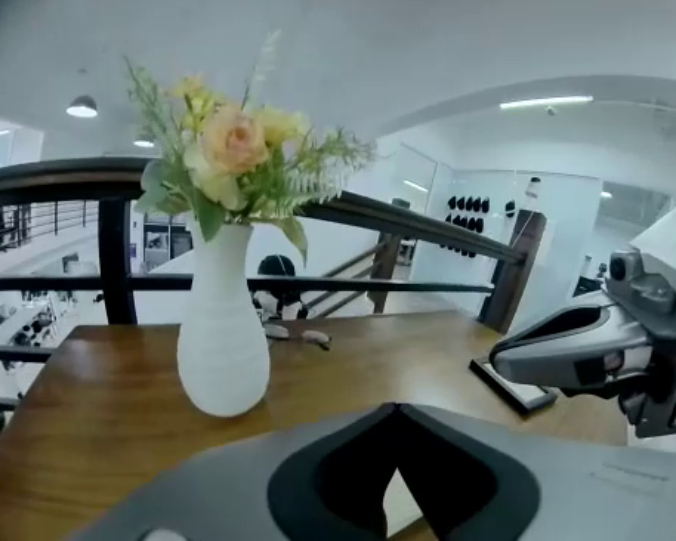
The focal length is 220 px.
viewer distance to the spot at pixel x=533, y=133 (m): 2.257
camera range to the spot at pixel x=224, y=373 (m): 0.199
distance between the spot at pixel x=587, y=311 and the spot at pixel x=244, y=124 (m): 0.263
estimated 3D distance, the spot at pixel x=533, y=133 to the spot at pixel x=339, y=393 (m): 4.074
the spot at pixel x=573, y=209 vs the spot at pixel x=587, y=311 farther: spot at pixel x=573, y=209
